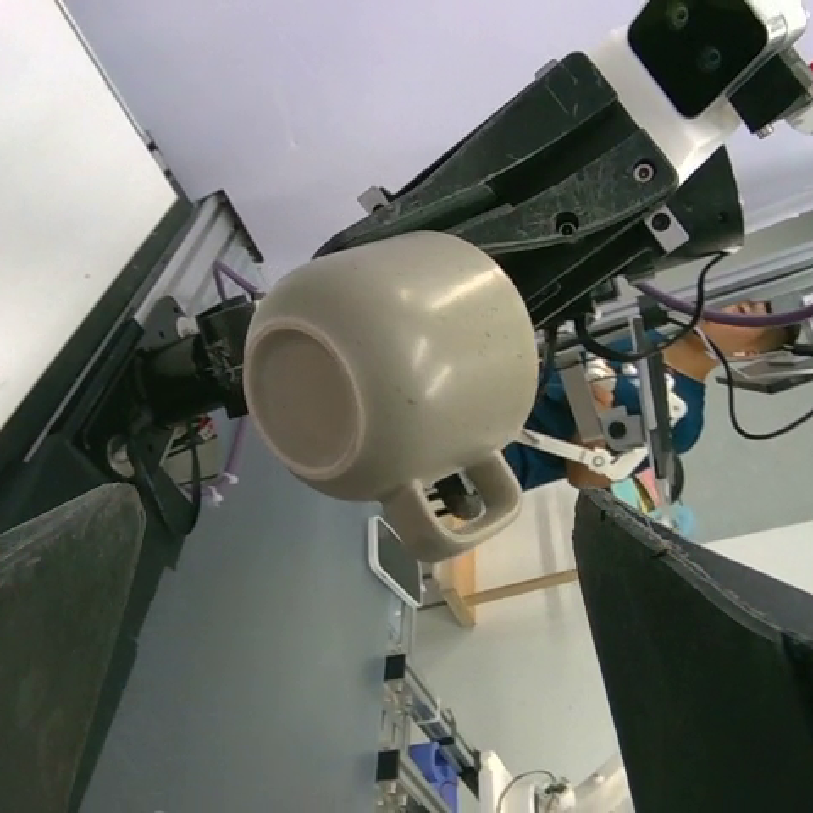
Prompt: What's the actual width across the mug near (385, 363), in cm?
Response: ~7.1cm

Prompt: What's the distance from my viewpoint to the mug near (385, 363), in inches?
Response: ~6.1in

